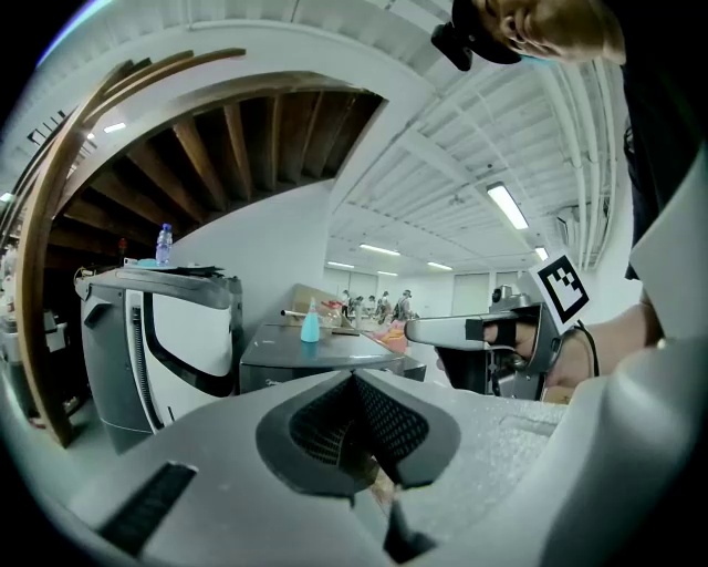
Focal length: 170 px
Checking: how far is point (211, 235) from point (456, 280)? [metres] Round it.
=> 6.5
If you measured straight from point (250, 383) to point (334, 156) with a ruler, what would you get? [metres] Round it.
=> 2.2
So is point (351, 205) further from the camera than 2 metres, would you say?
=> yes
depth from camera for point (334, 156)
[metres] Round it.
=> 1.6
